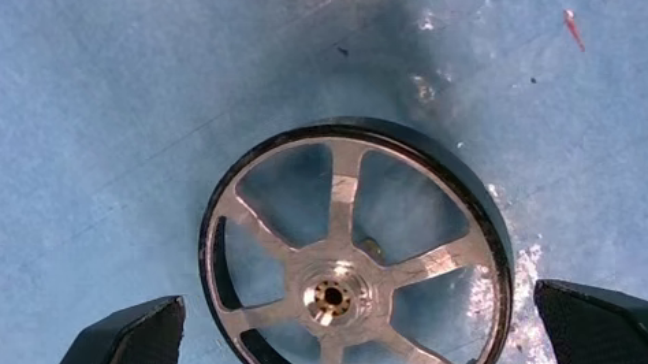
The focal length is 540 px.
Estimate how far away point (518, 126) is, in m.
0.142
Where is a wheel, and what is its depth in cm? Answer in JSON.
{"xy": [341, 288], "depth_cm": 13.4}
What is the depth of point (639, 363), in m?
0.073
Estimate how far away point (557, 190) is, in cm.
14.8
